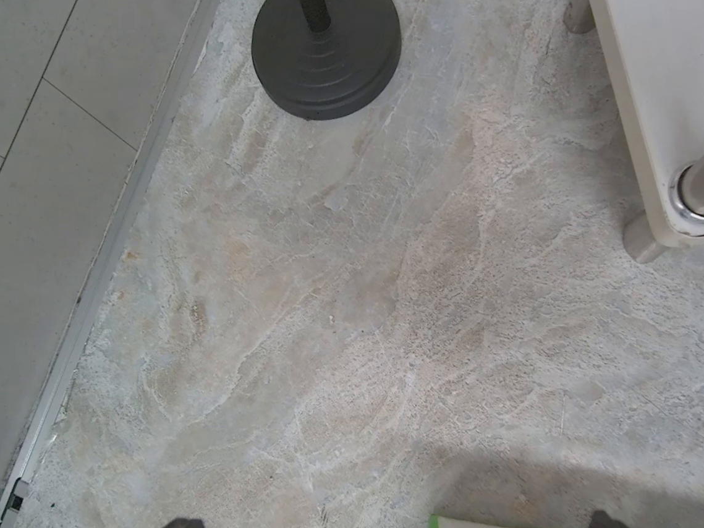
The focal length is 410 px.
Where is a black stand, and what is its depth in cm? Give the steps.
Pixel: (326, 44)
Edges: (261, 9), (399, 26)
Apparent size = sqrt((399 - 261)^2 + (26 - 9)^2) = 139 px
Actual size: about 10.4 cm
Depth = focal length * actual size / apparent size = 410 * 10.4 / 139 = 30.7 cm
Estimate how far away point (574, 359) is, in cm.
25.3
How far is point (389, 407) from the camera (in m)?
0.260
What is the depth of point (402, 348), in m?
0.266
